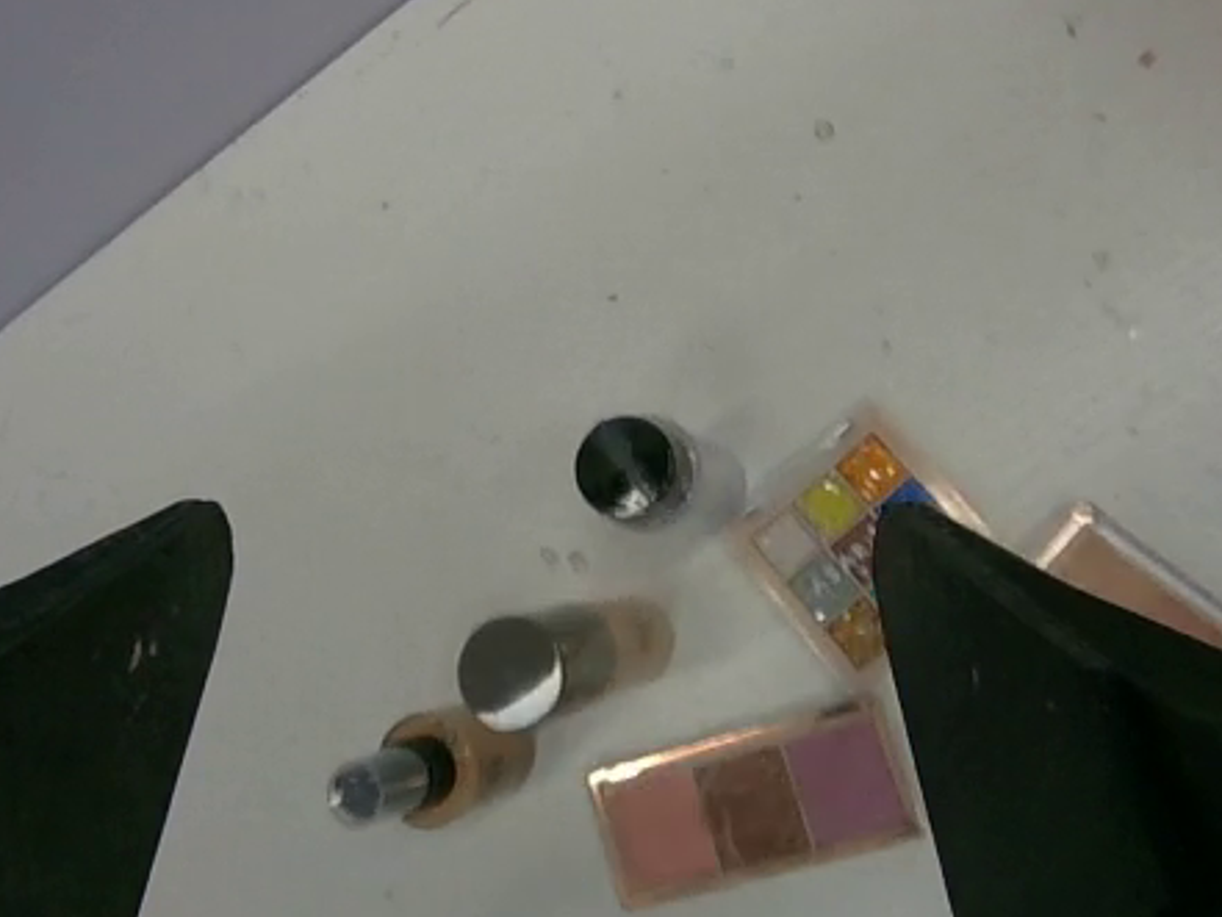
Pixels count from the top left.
### Between the tan bottle at (436, 766) and the three-shade palette at (713, 813), which has the larger pixel column number, counting from the image's left edge: the three-shade palette at (713, 813) or the tan bottle at (436, 766)?
the three-shade palette

### In a frame centered on the tan bottle at (436, 766) with image x pointing right, is the x coordinate of the glitter palette at (807, 541) negative or positive?
positive

